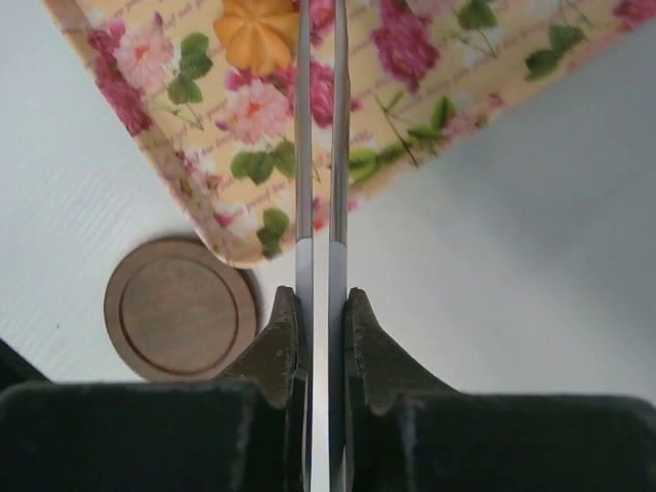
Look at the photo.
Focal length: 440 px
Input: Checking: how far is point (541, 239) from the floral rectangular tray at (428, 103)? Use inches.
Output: roughly 3.6 in
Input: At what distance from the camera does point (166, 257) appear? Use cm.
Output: I'd say 24.3 cm.
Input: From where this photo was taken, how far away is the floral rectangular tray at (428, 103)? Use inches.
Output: 8.7 in or so.
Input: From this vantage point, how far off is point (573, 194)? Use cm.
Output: 22.5 cm.
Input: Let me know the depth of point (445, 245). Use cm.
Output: Point (445, 245) sits about 23.5 cm away.
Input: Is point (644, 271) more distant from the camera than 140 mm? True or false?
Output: True.
